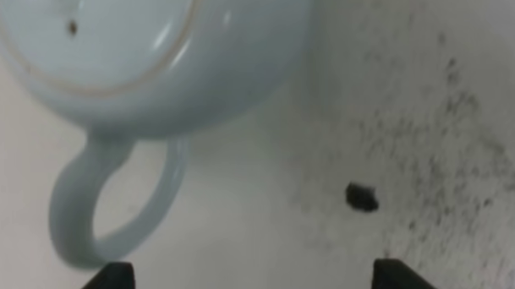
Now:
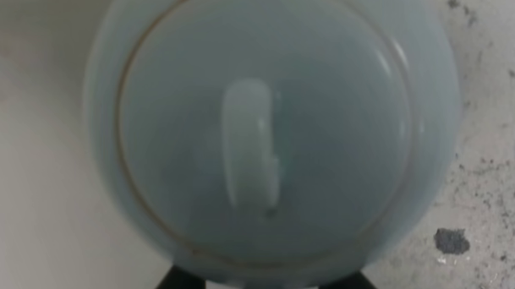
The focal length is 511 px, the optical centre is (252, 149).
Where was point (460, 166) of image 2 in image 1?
[379, 124]
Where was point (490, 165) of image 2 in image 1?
[409, 128]
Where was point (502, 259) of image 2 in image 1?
[410, 227]
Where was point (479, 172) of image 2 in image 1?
[396, 133]
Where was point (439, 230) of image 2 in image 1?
[350, 184]
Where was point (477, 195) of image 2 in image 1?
[392, 156]
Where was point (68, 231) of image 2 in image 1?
[40, 123]
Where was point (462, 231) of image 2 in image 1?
[373, 190]
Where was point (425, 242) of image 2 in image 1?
[337, 194]
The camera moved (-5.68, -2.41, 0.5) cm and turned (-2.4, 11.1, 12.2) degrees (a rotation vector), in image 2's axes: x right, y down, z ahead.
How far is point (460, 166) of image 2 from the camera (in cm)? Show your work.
Same point in image 1: (379, 124)
Lens distortion: small
Without the rotation = (379, 124) rotated by (2.4, -11.1, -12.2) degrees = (268, 88)
Shift in x = 268 - 460 = -192 px
Pixels from centre = 268 - 252 = 16 px
Depth = (focal length · move right - pixels from centre · move ahead) / shift = (511 · (-5.68) - 16 · 0.5) / (-192) = (-2902.48 - 8) / (-192) = -2910.48 / (-192) = 15.2 cm
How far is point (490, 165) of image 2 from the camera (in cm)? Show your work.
Same point in image 1: (409, 128)
Lens distortion: small
Without the rotation = (409, 128) rotated by (2.4, -11.1, -12.2) degrees = (297, 86)
Shift in x = 297 - 490 = -193 px
Pixels from centre = 297 - 252 = 45 px
Depth = (focal length · move right - pixels from centre · move ahead) / shift = (511 · (-5.68) - 45 · 0.5) / (-193) = (-2902.48 - 22.5) / (-193) = -2924.98 / (-193) = 15.2 cm
